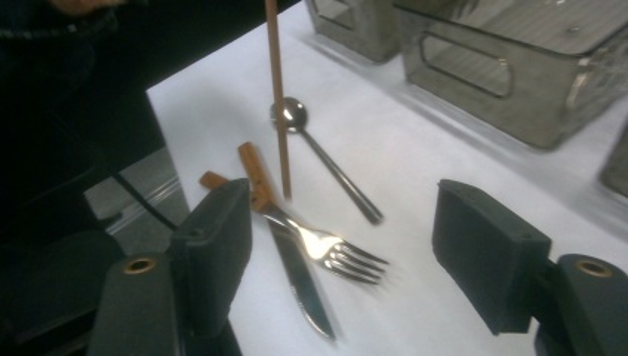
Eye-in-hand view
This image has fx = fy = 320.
How far is it from the fork at 326,246 over to the spot at pixel 517,284?

About 167 mm apart.

Which one's nearer, the spot at pixel 565,36 or the fork at 326,246?

I'd say the fork at 326,246.

Depth estimate for the spot at pixel 517,284, please.

I'd estimate 69 mm.

Distance of the spot at pixel 502,236 from the lens?

Approximately 70 mm.

Give me the range from the camera to the spot at pixel 373,242.

The depth is 221 mm.

